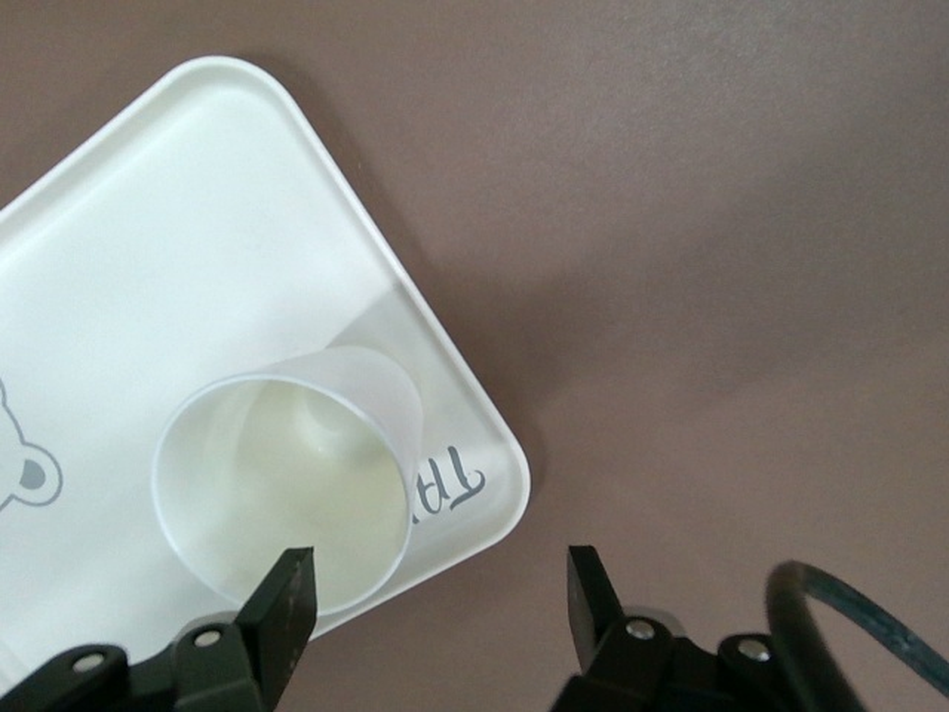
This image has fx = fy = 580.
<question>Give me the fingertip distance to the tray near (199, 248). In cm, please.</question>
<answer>approx. 16.0 centimeters</answer>
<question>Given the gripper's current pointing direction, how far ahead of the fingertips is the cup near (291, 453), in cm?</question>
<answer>approx. 6.5 centimeters</answer>
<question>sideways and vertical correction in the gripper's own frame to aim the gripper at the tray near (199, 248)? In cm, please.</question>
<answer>left: 10.1 centimeters; up: 9.6 centimeters</answer>
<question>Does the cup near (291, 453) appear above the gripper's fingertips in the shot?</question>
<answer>yes</answer>
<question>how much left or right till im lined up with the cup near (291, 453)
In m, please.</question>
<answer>left: 0.062 meters</answer>
